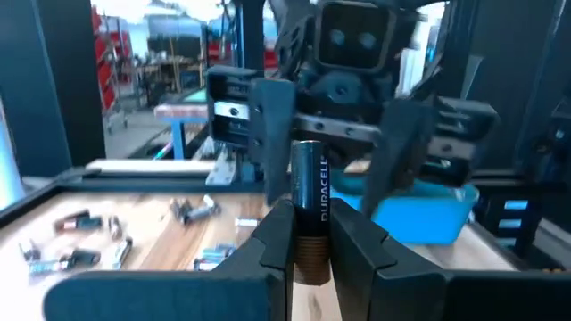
> With a horizontal ruler's zero at the left edge of the photo, which has the smaller reading, the silvery-grey battery at [123, 249] or the dark battery at [310, 164]?
the silvery-grey battery
> Which way do you tap the silvery-grey battery at [123, 249], left or right in this view, to open the gap between it and the dark battery at [310, 164]?
left
